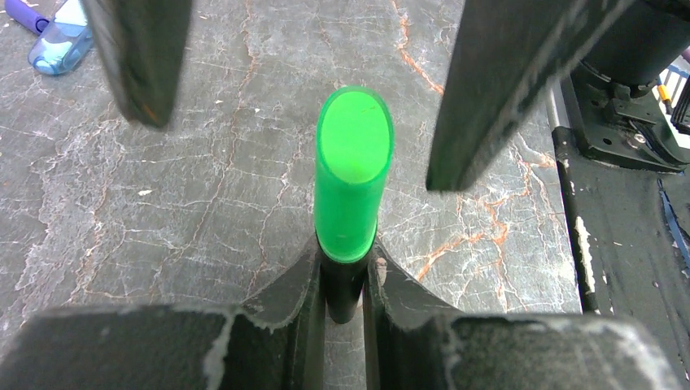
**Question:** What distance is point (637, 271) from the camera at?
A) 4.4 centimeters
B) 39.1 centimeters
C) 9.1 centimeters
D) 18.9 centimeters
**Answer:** D

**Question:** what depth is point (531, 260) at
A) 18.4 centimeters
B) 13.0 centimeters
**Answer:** A

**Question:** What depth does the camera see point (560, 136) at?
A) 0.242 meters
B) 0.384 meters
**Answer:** A

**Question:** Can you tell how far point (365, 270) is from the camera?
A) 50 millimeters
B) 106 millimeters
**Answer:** B

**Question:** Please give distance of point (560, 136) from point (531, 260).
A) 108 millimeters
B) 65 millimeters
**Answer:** A

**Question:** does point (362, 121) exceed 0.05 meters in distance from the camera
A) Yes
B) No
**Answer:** A

